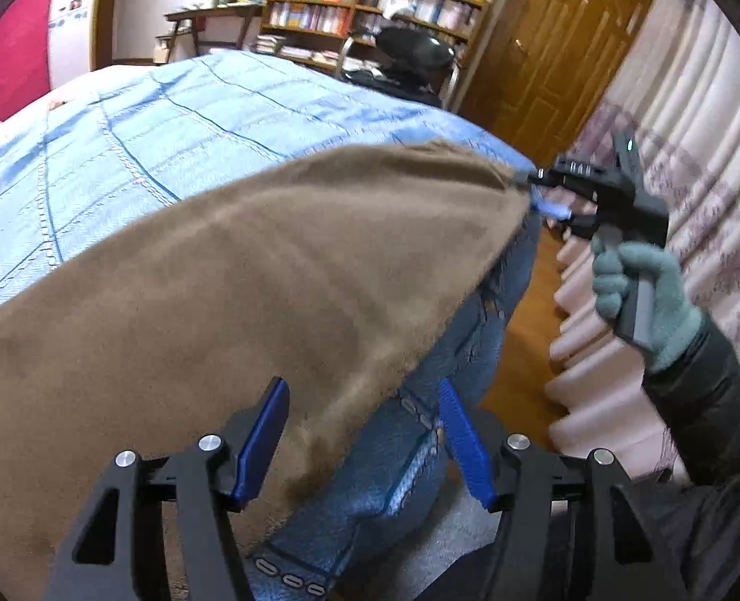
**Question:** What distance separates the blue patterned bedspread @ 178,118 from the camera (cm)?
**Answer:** 34.0

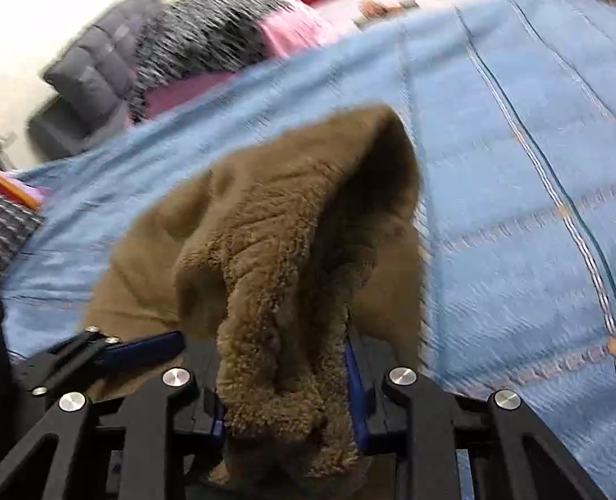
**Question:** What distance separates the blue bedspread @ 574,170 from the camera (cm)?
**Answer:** 25.7

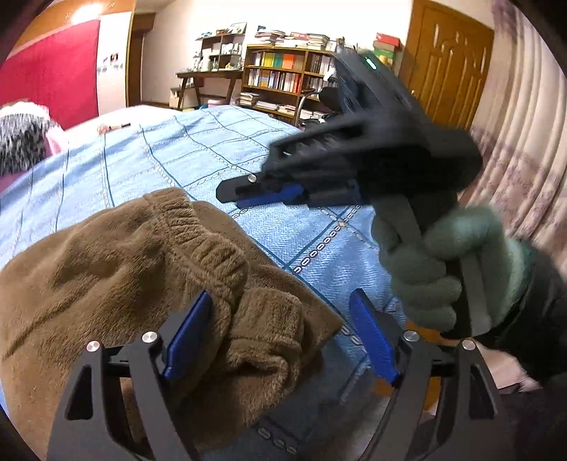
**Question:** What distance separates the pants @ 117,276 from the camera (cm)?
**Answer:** 10.8

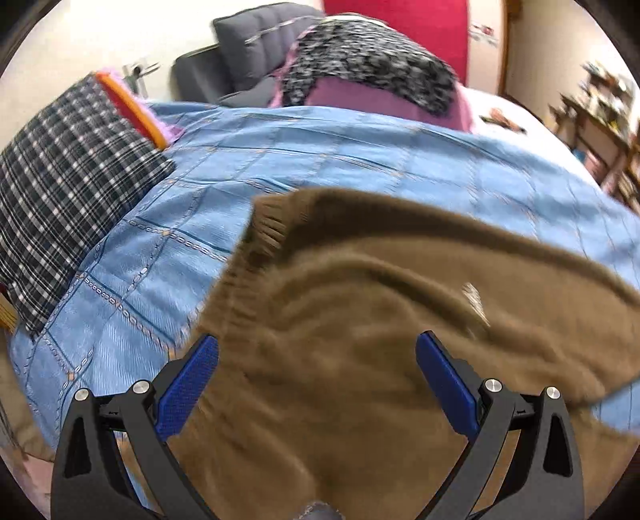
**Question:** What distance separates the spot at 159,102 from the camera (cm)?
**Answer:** 50.9

